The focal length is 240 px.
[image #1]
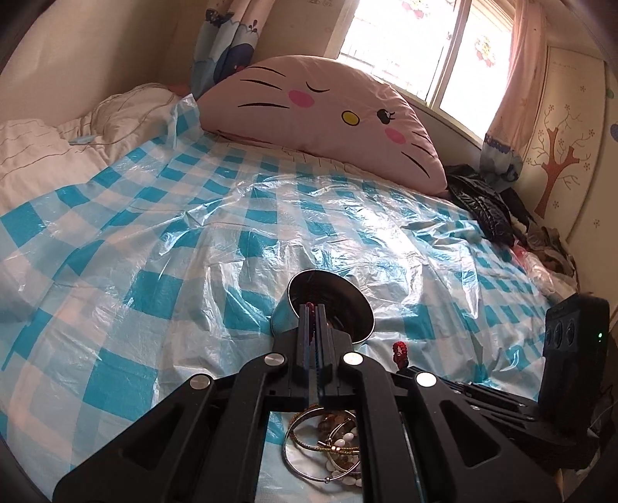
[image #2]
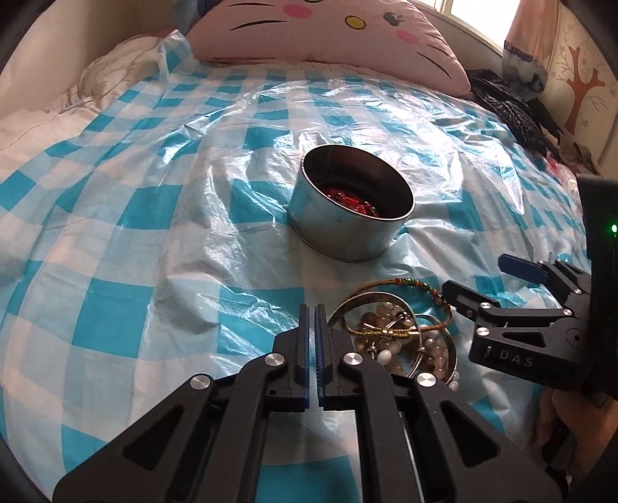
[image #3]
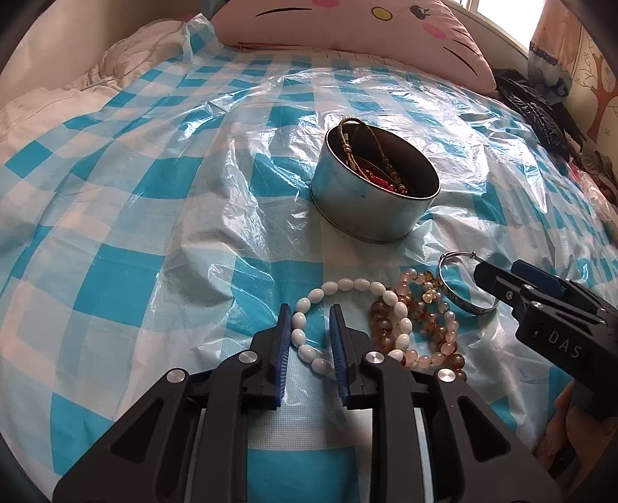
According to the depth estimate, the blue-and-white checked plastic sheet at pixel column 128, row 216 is 15 centimeters from the camera.
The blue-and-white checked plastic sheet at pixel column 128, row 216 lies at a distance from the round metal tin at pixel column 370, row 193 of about 18 centimeters.
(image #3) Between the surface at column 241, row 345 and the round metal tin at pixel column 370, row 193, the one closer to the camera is the surface at column 241, row 345.
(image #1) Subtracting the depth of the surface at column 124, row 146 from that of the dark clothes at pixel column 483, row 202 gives 47 centimeters.
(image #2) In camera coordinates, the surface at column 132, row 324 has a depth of 12 centimeters.
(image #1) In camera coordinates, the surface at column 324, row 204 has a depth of 57 centimeters.
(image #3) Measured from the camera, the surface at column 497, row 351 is 11 centimeters away.
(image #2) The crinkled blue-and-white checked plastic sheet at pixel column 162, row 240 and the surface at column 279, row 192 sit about 11 centimeters from each other.
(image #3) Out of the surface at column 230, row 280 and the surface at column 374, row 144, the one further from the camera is the surface at column 374, row 144.
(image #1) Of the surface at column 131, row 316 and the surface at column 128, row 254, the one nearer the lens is the surface at column 131, row 316.
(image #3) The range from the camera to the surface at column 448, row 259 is 17 centimeters.
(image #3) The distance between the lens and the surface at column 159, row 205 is 16 centimeters.
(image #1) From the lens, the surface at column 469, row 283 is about 40 centimeters away.
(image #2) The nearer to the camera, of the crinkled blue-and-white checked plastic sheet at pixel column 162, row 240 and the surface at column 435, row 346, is the surface at column 435, row 346.
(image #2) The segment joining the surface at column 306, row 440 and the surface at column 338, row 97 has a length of 58 centimeters.
